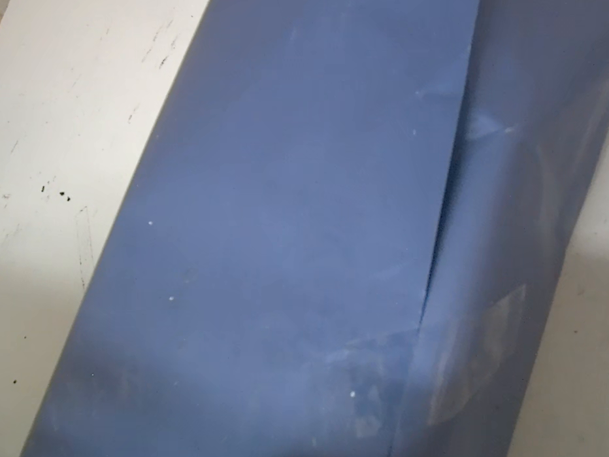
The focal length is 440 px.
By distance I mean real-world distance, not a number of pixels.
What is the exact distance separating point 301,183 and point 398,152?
0.087 ft

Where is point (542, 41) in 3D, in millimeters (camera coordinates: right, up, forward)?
(57, 43, 99)

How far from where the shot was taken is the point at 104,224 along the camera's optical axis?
0.333 m

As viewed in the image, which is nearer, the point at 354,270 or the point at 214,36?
the point at 354,270

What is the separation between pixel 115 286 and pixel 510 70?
12.2cm

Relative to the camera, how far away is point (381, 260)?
9.6cm

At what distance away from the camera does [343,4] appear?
12.1 centimetres

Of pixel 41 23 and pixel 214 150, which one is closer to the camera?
pixel 214 150

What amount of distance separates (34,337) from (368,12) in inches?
12.45

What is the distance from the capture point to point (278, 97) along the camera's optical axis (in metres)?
0.128

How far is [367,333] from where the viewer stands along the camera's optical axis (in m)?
0.082

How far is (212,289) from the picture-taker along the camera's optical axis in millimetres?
123

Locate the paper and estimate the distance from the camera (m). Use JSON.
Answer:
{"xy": [289, 232], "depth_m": 0.113}

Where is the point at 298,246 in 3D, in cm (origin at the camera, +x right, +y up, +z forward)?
(0.0, -0.4, 11.0)

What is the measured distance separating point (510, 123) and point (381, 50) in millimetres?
37

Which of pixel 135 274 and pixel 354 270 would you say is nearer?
pixel 354 270

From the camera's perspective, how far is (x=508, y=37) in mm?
99

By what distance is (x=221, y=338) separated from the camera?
116 mm
